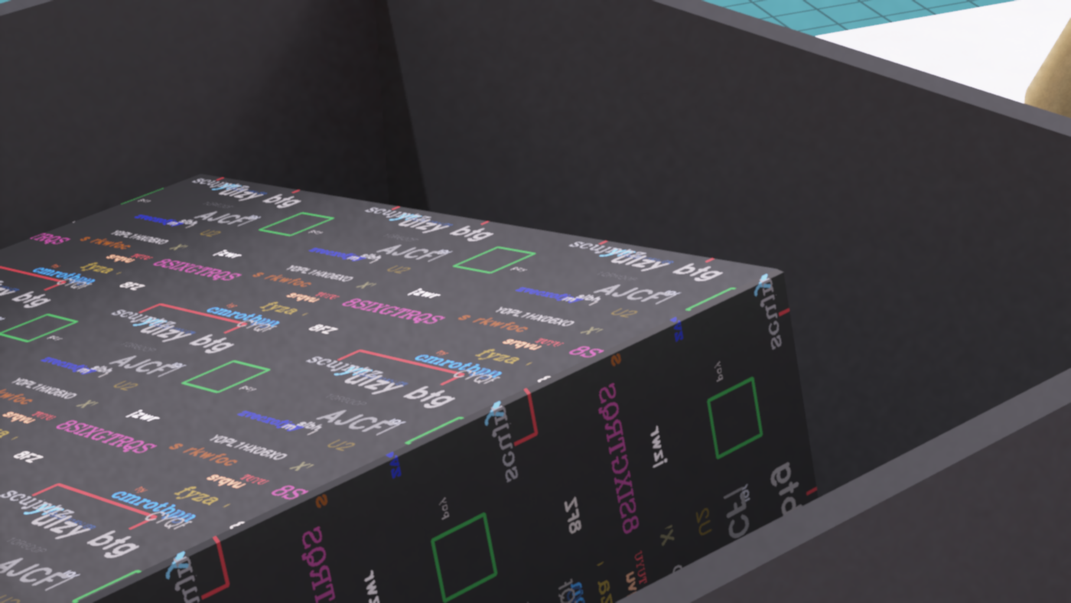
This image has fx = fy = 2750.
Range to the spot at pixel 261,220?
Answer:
23.6 in.
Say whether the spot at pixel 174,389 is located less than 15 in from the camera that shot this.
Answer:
No.
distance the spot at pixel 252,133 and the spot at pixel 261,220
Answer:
3.7 in.
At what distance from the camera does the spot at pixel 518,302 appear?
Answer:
20.2 in.
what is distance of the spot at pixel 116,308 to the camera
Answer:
21.8 in.
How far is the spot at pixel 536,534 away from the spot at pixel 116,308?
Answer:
4.8 in.
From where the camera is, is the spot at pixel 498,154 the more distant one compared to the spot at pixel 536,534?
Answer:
Yes.
